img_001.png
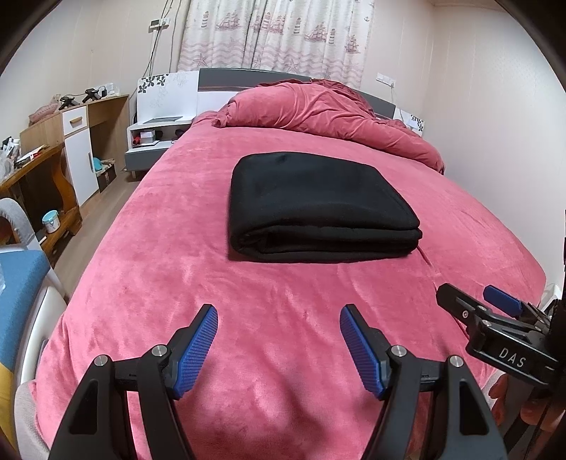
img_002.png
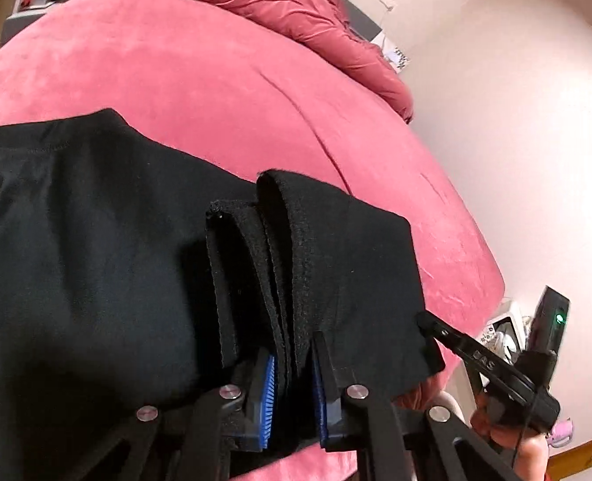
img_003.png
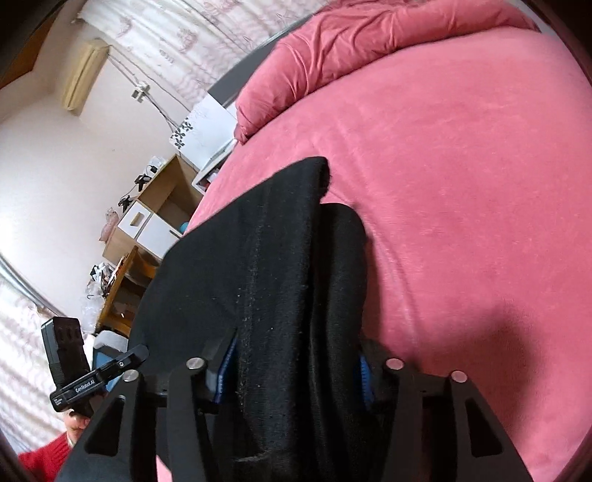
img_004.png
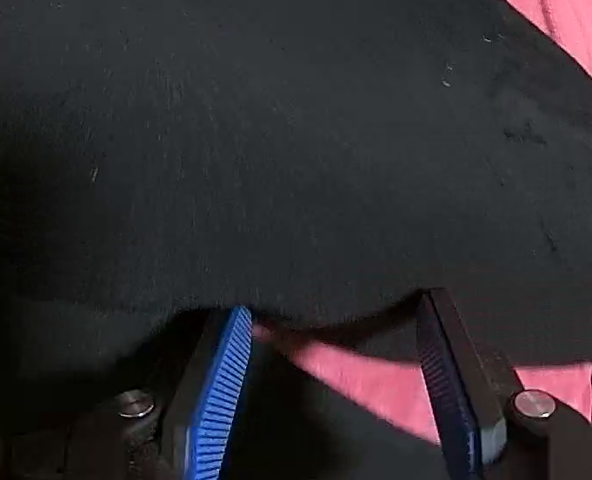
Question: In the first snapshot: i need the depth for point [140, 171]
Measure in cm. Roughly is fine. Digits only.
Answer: 149

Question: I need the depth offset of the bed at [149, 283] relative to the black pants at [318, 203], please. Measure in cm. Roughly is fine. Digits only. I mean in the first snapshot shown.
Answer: -5

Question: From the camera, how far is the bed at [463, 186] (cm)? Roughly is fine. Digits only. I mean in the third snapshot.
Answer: 12

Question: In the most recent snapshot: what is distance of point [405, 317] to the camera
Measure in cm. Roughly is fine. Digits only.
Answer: 16

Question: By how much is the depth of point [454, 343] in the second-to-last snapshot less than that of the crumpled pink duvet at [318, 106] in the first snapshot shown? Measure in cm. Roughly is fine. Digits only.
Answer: 97

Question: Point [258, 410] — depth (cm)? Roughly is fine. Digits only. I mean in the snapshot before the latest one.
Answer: 7

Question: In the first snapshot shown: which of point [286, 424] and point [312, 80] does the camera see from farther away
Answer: point [312, 80]

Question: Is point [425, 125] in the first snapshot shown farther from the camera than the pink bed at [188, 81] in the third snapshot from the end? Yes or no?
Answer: Yes.

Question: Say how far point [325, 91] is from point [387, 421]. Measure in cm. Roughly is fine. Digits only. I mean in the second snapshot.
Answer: 70

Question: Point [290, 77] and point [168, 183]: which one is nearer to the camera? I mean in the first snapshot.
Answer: point [168, 183]

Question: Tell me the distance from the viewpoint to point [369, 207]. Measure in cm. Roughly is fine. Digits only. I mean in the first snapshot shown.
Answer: 30

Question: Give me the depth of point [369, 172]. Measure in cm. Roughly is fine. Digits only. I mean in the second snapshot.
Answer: 46

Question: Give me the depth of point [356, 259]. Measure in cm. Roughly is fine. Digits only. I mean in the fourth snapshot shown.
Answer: 14

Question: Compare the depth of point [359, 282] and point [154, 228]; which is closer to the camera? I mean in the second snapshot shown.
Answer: point [154, 228]

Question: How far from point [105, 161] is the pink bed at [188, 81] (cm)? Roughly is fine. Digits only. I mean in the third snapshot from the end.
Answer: 21

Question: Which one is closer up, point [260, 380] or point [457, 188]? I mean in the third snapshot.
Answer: point [260, 380]

